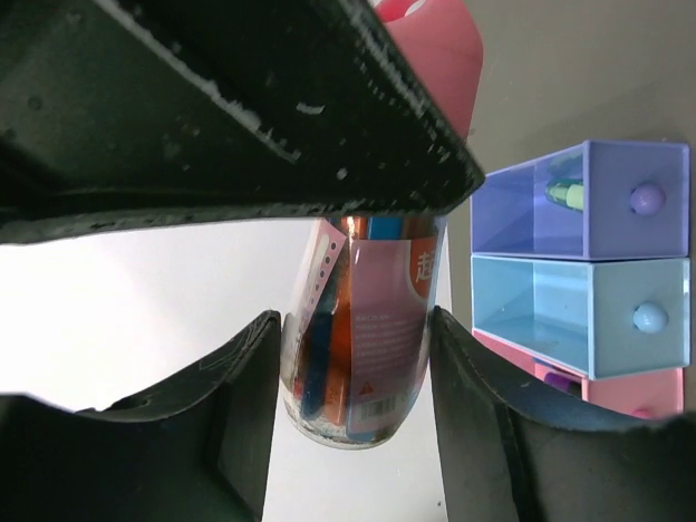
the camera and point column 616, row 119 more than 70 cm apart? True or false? False.
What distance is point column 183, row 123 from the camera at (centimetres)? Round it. 6 cm.
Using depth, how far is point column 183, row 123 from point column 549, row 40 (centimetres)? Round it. 44 cm.
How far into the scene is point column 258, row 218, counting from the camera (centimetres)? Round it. 7 cm.
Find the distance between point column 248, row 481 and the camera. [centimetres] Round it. 10 cm.
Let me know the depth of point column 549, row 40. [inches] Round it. 16 in.
